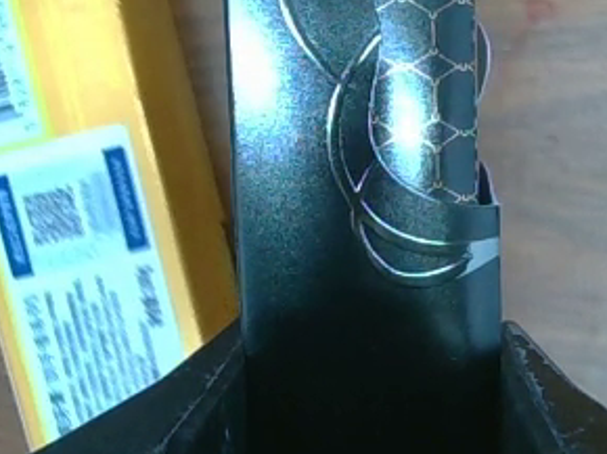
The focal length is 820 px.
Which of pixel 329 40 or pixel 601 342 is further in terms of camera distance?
pixel 601 342

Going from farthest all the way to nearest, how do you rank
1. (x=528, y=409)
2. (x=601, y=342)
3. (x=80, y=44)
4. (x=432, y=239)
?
1. (x=601, y=342)
2. (x=80, y=44)
3. (x=432, y=239)
4. (x=528, y=409)

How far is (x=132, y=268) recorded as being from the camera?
19.2 cm

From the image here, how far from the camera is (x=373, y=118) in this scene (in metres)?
0.118

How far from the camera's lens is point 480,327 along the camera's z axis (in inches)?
4.74

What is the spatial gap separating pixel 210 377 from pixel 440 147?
4.5 centimetres

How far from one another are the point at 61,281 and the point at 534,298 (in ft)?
0.388

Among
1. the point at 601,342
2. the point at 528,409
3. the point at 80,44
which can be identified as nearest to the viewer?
the point at 528,409

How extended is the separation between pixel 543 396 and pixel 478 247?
2.6cm

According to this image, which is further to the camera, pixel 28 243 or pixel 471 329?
pixel 28 243

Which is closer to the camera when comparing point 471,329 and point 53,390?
point 471,329

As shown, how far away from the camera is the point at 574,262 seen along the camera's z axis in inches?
8.36

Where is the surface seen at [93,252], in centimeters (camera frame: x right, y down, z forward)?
(-4.7, 0.6, 19.3)

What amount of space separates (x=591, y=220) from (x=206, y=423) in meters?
0.142

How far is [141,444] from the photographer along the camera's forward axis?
92mm

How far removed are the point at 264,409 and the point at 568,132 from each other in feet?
0.410

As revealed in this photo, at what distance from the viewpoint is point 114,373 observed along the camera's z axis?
0.195 meters

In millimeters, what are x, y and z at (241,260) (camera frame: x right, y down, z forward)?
(-9, 5, 123)

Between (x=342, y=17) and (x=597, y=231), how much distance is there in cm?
12.2

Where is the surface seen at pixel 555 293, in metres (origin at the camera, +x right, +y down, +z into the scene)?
(0.068, 0.018, 0.214)

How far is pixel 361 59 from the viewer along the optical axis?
11.7 cm

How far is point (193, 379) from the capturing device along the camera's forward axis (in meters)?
0.113

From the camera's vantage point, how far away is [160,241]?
190 mm
